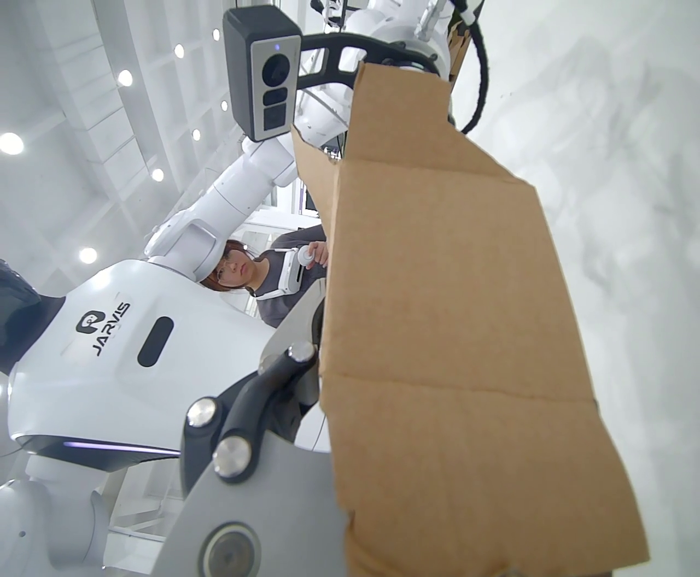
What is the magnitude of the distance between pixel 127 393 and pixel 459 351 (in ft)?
1.275

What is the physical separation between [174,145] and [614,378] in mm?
6050

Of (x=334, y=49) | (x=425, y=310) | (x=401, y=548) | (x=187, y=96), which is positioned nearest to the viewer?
(x=401, y=548)

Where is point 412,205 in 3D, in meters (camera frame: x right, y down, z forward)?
(0.022, -0.022, 0.085)

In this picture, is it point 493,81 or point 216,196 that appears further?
point 216,196

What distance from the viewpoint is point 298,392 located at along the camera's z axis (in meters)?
0.076

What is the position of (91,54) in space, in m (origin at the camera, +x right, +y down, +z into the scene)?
(-3.482, -3.003, 3.115)

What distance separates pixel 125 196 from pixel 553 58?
214.28 inches

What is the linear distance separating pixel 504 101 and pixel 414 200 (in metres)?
0.396

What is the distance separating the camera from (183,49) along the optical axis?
418.6 centimetres

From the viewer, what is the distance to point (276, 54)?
0.434ft

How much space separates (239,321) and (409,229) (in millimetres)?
398

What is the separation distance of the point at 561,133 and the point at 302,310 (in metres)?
0.331

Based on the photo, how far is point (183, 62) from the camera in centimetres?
430.5

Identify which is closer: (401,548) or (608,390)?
(401,548)

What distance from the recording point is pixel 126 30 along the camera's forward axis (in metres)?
3.250

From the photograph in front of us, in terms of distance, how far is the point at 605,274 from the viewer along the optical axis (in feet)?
0.666

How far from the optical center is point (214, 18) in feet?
15.165

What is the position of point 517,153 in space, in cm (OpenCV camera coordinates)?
(22.2, -15.4, 32.1)

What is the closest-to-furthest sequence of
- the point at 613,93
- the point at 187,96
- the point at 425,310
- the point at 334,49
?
the point at 425,310, the point at 334,49, the point at 613,93, the point at 187,96

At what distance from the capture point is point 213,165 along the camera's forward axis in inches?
221.25

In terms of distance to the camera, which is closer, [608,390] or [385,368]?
[385,368]

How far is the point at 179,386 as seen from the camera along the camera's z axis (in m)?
0.327
